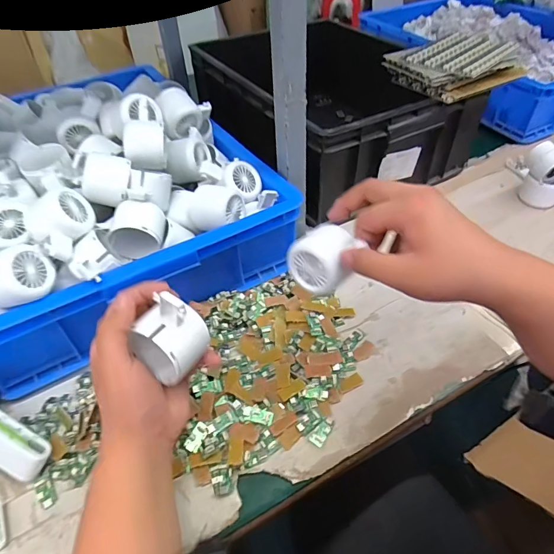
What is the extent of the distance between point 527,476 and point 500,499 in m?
0.055

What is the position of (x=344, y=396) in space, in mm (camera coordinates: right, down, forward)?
(75, 133, 461)

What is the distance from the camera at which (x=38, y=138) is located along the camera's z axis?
0.595 m

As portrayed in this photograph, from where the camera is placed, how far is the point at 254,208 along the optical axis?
0.545m

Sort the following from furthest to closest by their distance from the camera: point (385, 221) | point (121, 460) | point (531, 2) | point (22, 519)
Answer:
1. point (531, 2)
2. point (22, 519)
3. point (385, 221)
4. point (121, 460)

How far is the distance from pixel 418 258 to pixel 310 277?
10.8 cm

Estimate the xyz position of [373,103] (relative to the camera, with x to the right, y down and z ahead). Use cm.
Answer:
(22.2, -39.7, 95.5)

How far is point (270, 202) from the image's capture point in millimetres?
540

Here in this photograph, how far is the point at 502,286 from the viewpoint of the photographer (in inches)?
12.26

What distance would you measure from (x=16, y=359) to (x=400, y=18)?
1.262 metres

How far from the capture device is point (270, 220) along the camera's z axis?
20.33 inches

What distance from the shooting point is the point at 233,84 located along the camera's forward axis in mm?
720

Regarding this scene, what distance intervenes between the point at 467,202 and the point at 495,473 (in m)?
0.431

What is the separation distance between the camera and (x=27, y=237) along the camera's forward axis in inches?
17.42

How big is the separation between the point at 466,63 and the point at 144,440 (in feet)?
2.111

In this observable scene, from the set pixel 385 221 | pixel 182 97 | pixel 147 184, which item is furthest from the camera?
pixel 182 97

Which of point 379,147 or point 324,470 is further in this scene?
point 379,147

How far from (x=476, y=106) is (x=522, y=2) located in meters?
0.738

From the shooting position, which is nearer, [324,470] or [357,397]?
[324,470]

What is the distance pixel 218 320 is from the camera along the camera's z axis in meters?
0.519

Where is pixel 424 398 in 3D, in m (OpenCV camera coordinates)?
(0.162, 0.133, 0.456)

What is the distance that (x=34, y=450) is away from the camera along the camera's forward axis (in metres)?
0.405

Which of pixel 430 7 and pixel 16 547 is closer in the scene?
pixel 16 547
